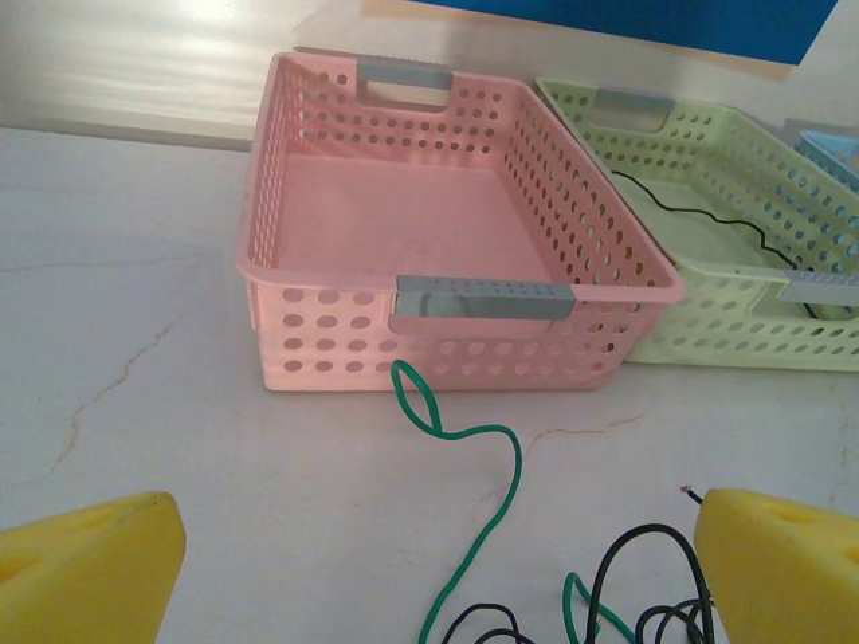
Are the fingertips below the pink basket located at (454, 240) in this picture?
Yes.
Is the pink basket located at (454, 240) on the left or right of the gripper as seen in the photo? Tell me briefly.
Should be right.
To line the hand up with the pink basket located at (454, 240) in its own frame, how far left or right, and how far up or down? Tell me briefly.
It's 1.4 cm to the right and 4.5 cm down.
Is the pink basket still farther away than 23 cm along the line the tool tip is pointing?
Yes
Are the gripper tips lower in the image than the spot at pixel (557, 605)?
No.
